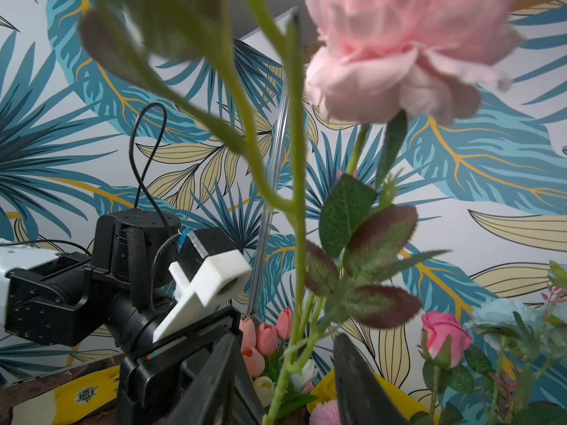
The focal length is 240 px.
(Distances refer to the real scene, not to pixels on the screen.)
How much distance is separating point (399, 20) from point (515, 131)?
575mm

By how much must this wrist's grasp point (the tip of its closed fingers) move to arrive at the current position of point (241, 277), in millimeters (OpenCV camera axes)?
(-30, -7, 71)

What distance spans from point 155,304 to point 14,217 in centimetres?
59.9

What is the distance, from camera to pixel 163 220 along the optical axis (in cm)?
23.6

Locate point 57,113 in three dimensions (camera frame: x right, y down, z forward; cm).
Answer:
(-52.3, -21.5, 55.0)

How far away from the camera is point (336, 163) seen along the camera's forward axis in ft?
2.47

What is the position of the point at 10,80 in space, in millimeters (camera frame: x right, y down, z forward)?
(-571, -258, 495)

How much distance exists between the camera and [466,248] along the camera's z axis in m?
0.50

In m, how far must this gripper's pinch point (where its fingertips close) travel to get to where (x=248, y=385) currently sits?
0.10

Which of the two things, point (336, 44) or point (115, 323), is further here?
point (115, 323)

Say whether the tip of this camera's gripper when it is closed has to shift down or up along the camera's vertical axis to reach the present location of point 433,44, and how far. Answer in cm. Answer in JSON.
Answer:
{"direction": "up", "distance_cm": 9.1}

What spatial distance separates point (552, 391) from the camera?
1.335 ft

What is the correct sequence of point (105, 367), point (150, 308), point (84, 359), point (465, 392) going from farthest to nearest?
point (84, 359)
point (105, 367)
point (465, 392)
point (150, 308)

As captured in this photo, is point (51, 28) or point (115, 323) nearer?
point (115, 323)

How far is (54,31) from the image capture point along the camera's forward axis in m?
0.51

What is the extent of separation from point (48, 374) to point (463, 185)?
1138 mm

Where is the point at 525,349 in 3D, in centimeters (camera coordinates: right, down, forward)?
(26.4, 13.9, 26.2)

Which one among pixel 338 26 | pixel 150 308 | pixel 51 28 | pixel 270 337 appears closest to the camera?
pixel 338 26

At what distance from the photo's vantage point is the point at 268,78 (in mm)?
854

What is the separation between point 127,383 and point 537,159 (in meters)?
0.65

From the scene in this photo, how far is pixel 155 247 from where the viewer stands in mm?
222

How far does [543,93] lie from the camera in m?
0.43

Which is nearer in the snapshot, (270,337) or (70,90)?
(270,337)

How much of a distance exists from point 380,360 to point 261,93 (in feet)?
2.82

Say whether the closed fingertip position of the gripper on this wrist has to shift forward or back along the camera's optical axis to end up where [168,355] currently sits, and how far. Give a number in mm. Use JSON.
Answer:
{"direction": "forward", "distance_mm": 76}

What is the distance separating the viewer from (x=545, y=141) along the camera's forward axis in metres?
0.42

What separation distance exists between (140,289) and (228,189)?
2.185 feet
